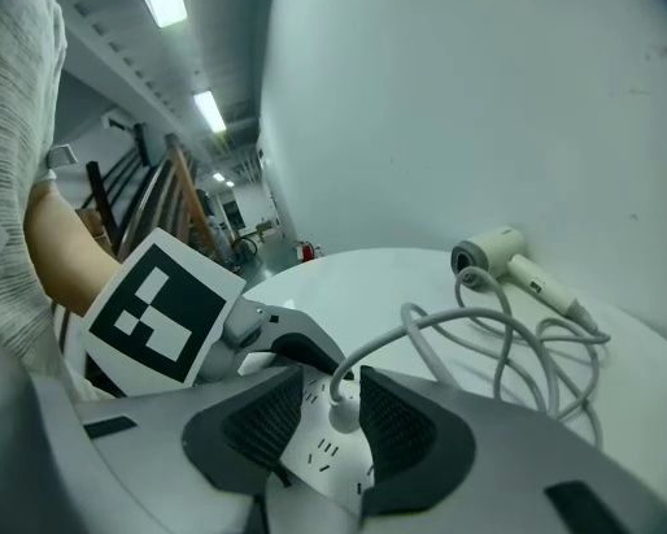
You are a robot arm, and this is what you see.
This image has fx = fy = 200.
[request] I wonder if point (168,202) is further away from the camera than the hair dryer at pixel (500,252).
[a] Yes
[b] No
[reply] a
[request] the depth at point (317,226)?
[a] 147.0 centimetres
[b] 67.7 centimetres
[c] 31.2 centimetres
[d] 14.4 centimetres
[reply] a
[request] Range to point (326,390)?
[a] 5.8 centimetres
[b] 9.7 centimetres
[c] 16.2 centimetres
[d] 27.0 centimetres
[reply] c
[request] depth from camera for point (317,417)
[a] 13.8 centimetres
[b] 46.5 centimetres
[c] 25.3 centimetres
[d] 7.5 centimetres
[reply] a
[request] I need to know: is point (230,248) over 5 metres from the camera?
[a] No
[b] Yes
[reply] a
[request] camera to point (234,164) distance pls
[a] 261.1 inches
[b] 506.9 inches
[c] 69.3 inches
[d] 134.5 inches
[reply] d
